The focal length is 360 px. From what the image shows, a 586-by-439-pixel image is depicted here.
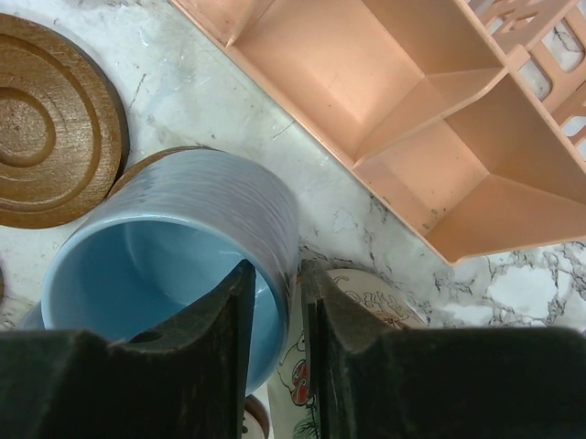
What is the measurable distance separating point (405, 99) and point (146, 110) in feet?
0.454

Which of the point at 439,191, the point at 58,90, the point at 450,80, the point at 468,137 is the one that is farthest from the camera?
the point at 439,191

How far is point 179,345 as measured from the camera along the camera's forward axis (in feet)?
0.214

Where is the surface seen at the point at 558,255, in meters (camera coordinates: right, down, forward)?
(0.188, 0.025, 0.254)

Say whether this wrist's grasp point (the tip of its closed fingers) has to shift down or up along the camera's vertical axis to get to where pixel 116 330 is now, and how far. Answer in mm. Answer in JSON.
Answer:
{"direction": "down", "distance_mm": 33}

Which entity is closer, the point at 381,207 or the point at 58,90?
the point at 58,90

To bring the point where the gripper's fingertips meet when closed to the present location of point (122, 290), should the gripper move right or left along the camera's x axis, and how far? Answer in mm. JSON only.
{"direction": "left", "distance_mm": 81}

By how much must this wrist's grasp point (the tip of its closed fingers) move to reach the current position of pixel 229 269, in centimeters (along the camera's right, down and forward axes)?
(-3.2, 1.0, 6.3)

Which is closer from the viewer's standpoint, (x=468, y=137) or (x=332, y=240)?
(x=468, y=137)

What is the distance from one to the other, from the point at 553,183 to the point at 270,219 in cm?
13.4

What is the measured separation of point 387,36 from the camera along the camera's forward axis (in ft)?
0.565

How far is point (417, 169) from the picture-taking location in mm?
220

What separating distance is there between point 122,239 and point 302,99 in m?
0.117

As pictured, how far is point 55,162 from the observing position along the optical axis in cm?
19.3

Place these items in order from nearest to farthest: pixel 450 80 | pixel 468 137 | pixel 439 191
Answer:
pixel 450 80
pixel 468 137
pixel 439 191

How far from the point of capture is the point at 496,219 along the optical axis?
197mm

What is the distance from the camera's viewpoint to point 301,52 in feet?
0.562

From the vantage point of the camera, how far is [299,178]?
21.8 centimetres

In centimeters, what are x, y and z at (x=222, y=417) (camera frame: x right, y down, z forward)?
(-1.6, 4.4, 8.0)

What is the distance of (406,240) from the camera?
239 mm

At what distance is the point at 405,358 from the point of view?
34mm

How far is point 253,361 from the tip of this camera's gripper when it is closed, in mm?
47

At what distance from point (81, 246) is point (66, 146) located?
0.291 ft

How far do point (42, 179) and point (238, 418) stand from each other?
17.2 centimetres

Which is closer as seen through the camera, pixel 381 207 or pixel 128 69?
pixel 128 69

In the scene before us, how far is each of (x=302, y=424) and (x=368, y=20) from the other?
7.19 inches

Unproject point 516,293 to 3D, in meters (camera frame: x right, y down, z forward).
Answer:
(0.163, 0.053, 0.261)
